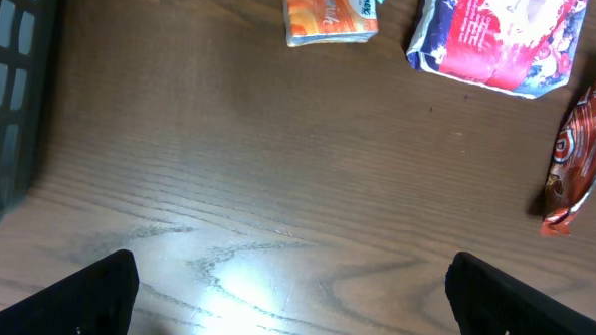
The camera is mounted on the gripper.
How far sideways must you move the gripper to be aligned with the chocolate wrapper at (581,150) (millimeters)? Leave out the unit. Count right as positive. -> +292
How far ahead, along the approach direction, is the chocolate wrapper at (581,150) from the gripper fingers (millimeters)? Leave out the unit. -> 222
